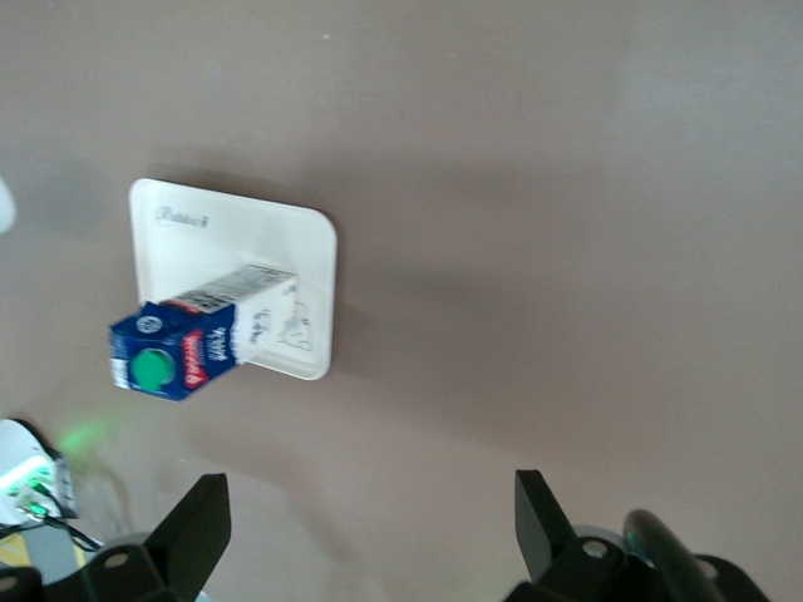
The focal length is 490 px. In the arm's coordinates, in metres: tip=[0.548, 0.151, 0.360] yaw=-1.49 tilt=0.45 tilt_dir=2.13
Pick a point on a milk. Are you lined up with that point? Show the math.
Milk: at (188, 345)
Spot straight below the gripper: (533, 256)
Gap right in the image: about -0.281 m
Gap up in the image: about -0.068 m
Image right, in the arm's axes = (cos(yaw), sin(yaw)) = (cos(-1.49), sin(-1.49)) = (0.081, -0.997)
Image up, in the arm's axes = (-sin(yaw), cos(yaw)) = (0.997, 0.081)
Move = gap right * image right + gap up * image up = -0.281 * (0.081, -0.997) + (-0.068) * (0.997, 0.081) = (-0.091, 0.275) m
New position = tip + move = (0.548, 0.151) + (-0.091, 0.275) = (0.457, 0.426) m
Length of the move = sqrt((-0.091)^2 + 0.275^2) = 0.290 m
Lined up (within 0.02 m)? 0.290 >= 0.02, so no
